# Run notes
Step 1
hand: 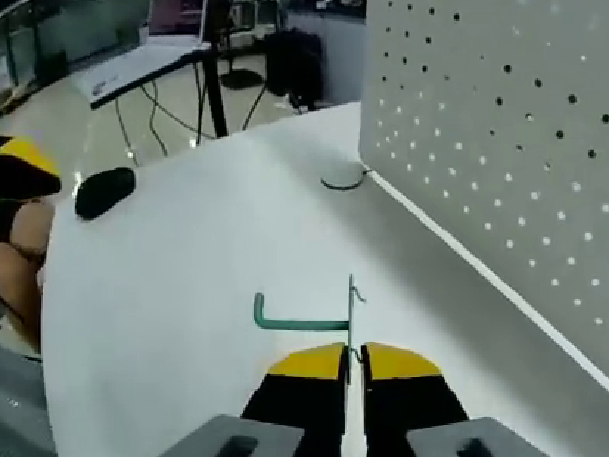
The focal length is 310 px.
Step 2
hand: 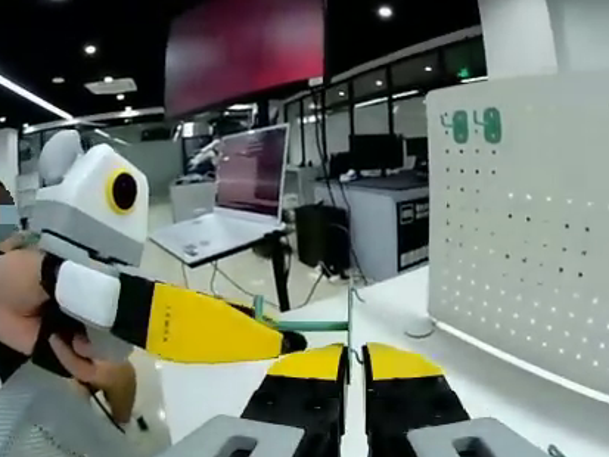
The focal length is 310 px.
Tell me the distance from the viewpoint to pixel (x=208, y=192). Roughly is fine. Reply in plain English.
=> In camera coordinates, pixel (x=208, y=192) has a depth of 155 inches.
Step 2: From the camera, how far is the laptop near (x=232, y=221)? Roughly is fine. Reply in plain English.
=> The scene depth at the laptop near (x=232, y=221) is 33 inches.
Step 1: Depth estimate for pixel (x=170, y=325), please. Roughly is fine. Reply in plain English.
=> The depth of pixel (x=170, y=325) is 10 inches.
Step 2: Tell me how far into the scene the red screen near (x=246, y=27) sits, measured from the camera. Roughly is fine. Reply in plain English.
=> The estimated depth of the red screen near (x=246, y=27) from the camera is 24 inches.
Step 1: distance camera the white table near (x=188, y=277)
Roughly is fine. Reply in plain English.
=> The estimated depth of the white table near (x=188, y=277) from the camera is 11 inches.
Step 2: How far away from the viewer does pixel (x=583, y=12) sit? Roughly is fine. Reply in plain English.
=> The z-distance from the camera to pixel (x=583, y=12) is 50 inches.
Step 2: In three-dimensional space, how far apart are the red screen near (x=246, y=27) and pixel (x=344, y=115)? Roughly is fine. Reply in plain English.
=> The distance from the red screen near (x=246, y=27) to pixel (x=344, y=115) is 188 inches.
